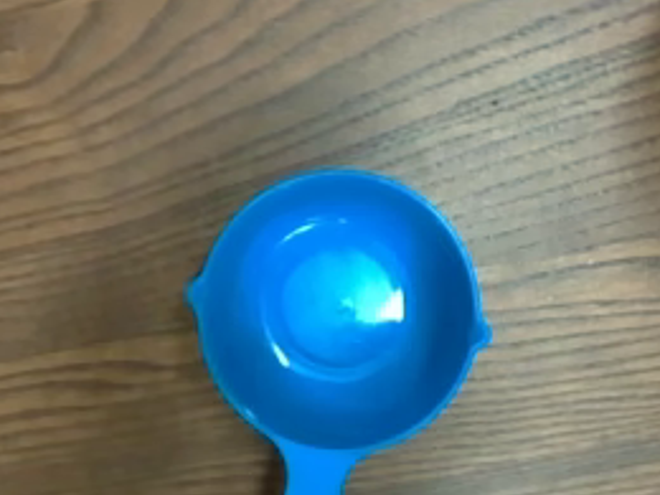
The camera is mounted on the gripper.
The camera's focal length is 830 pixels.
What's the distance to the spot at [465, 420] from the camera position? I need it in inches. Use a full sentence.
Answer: The camera is separated from the spot at [465, 420] by 11.7 in.
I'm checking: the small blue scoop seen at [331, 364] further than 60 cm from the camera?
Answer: No
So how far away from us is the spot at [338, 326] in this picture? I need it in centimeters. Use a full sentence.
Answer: From the lens, the spot at [338, 326] is about 29.7 cm away.
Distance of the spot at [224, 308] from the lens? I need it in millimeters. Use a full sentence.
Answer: Relative to the camera, the spot at [224, 308] sits at a depth of 266 mm.
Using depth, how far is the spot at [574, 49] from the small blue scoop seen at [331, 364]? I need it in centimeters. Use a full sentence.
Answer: Going straight from the spot at [574, 49] to the small blue scoop seen at [331, 364] covers 14.3 cm.
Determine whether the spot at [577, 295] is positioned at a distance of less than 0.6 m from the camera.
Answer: Yes
